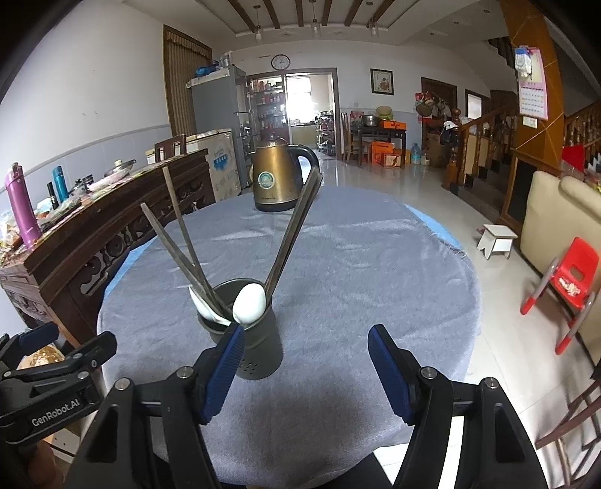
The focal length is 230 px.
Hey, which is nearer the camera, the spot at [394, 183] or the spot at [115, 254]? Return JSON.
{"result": "spot at [115, 254]"}

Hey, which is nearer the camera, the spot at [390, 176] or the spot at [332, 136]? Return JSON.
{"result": "spot at [390, 176]"}

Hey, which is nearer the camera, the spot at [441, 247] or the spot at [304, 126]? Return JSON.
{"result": "spot at [441, 247]"}

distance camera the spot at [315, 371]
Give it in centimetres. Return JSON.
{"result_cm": 25}

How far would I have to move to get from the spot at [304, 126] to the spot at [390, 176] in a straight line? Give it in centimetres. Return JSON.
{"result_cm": 225}

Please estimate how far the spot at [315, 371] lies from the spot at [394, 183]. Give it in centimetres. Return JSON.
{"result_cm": 303}

